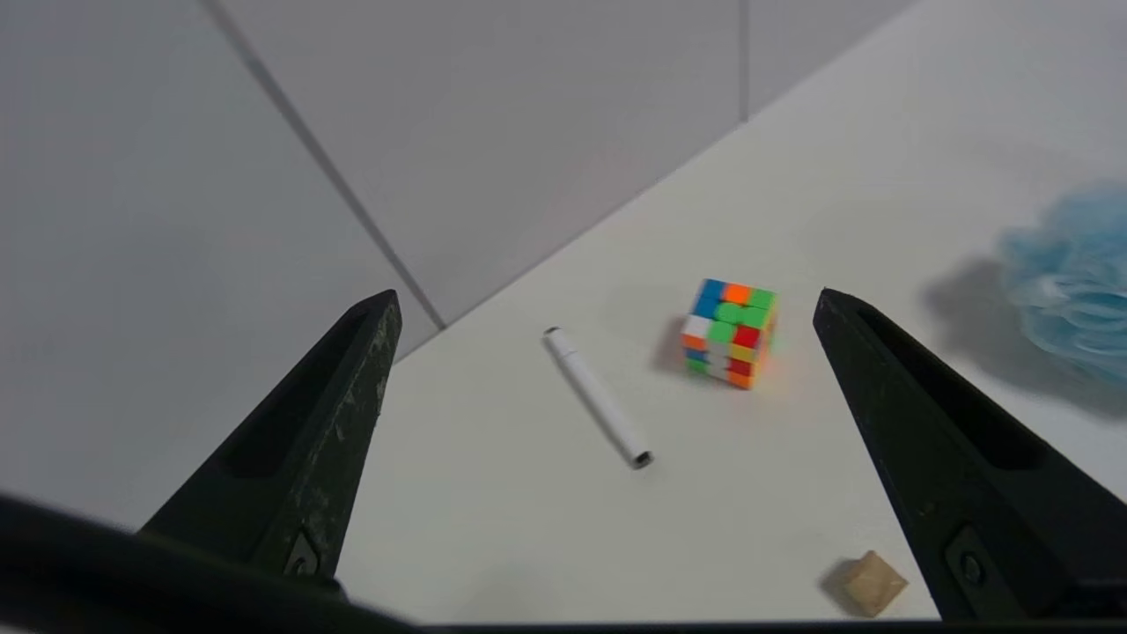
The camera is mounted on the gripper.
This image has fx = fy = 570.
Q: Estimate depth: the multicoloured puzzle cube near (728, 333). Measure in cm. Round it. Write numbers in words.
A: Forty-one centimetres.
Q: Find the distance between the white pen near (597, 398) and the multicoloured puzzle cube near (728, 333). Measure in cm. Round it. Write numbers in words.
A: Twelve centimetres.
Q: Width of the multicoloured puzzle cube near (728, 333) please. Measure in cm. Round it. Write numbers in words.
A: Six centimetres.
